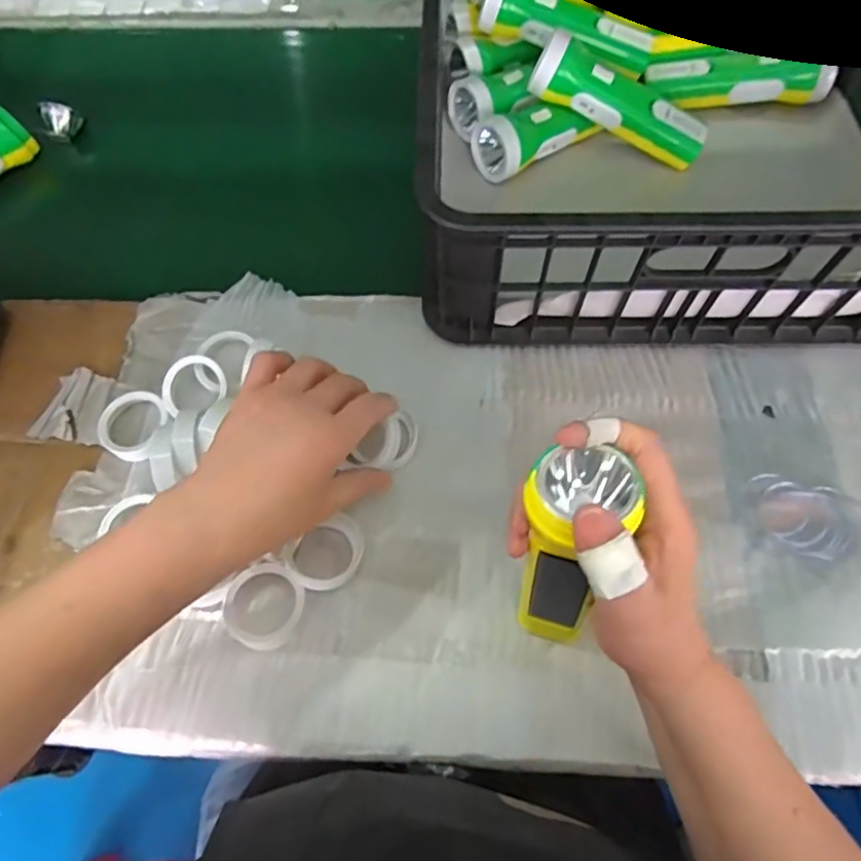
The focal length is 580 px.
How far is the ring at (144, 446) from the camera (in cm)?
44.2
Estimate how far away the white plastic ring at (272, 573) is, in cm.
38.1
